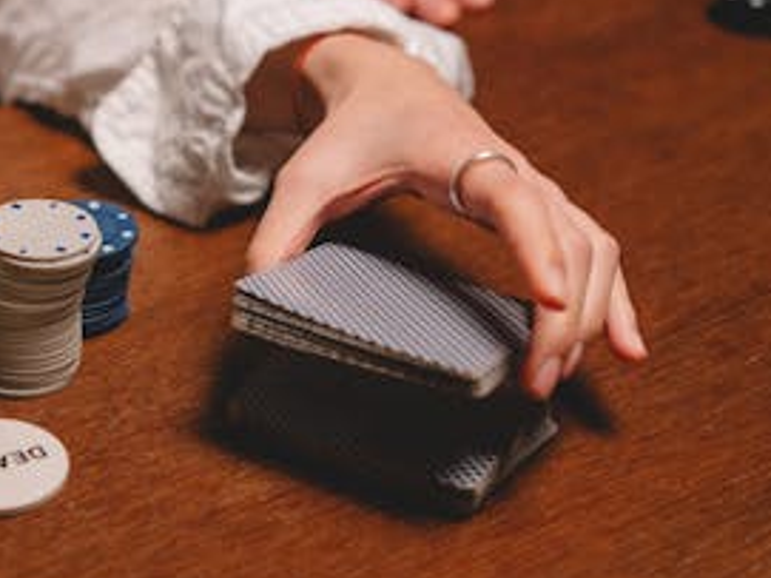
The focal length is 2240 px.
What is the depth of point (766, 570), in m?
0.720
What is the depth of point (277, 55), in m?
0.931
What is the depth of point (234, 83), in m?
0.918
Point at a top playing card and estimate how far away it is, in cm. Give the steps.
Pixel: (385, 317)
Endpoints: (237, 289), (524, 345)
Size in the image = √((524 − 237)² + (345 − 289)²) = 292 px
True size ≈ 9.7 cm
Distance = focal length × true size ÷ size in the image = 2240 × 9.7 ÷ 292 = 74.4 cm
